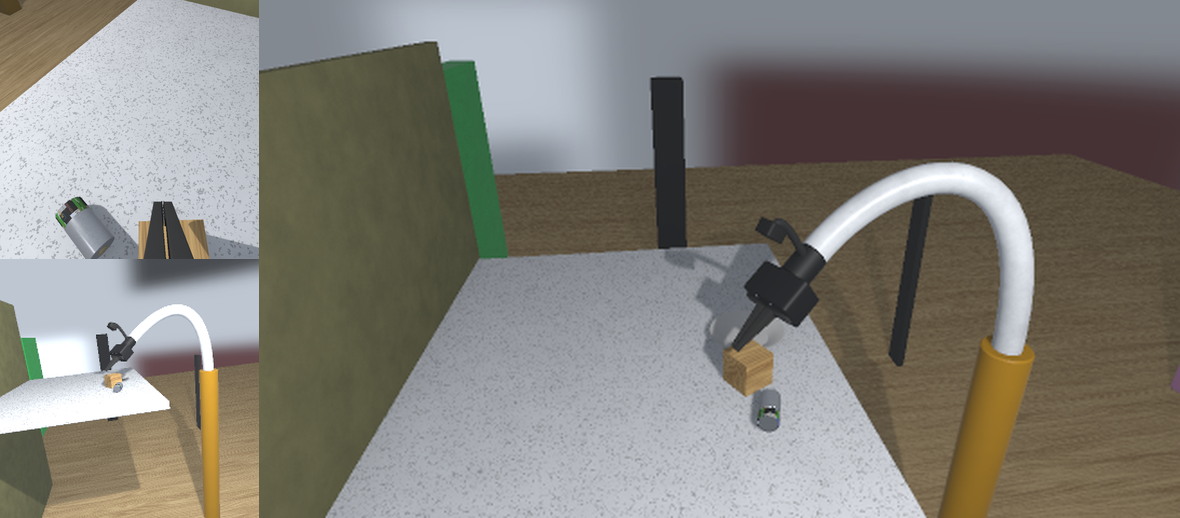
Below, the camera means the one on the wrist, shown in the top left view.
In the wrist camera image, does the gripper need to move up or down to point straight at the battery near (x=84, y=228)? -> down
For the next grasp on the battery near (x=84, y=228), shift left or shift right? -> left
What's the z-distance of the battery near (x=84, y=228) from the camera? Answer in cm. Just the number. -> 21.1
